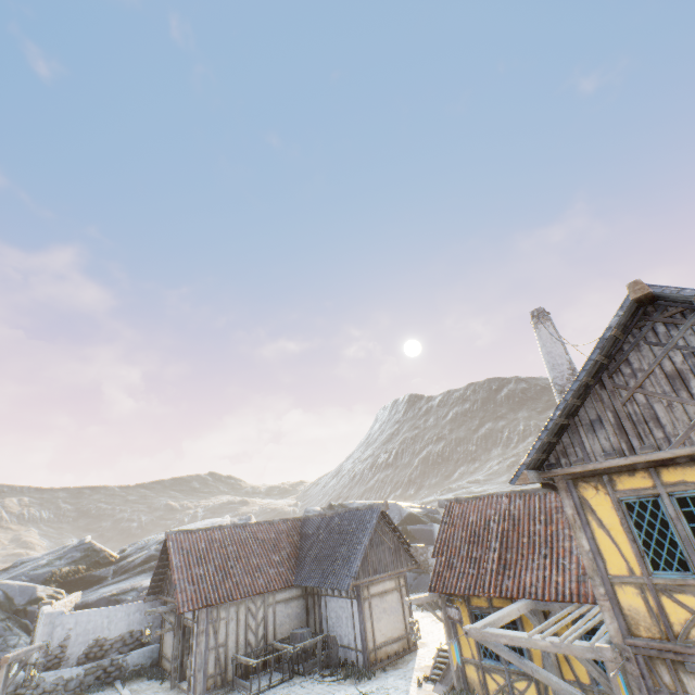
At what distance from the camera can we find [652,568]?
6273 mm

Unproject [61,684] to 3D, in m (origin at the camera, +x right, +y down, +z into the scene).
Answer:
(-12.75, 15.02, 15.48)

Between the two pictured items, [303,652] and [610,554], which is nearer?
[610,554]

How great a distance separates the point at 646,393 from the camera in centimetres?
659

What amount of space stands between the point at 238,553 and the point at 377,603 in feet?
24.2

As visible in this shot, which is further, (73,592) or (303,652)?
(73,592)

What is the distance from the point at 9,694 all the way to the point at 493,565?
20.7 meters

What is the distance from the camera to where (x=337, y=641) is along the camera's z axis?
49.1 ft

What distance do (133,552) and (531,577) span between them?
36.2m

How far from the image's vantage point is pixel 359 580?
15250 mm

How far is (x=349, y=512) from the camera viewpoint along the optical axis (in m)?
18.6

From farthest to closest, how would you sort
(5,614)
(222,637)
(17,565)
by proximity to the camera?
1. (17,565)
2. (5,614)
3. (222,637)

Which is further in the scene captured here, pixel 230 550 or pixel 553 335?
pixel 230 550

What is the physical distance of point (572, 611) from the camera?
923cm

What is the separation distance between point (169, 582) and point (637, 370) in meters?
21.4

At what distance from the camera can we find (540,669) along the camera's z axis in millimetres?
7367

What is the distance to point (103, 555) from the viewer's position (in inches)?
1230

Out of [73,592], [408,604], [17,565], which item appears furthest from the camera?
[17,565]

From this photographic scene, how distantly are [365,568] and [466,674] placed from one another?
5.41m

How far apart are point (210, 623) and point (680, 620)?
1602 cm

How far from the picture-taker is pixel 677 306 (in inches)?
256

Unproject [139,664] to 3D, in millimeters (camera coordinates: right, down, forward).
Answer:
(-10117, 15401, 16906)

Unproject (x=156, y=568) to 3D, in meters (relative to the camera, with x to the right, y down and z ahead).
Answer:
(-9.73, 11.29, 17.75)
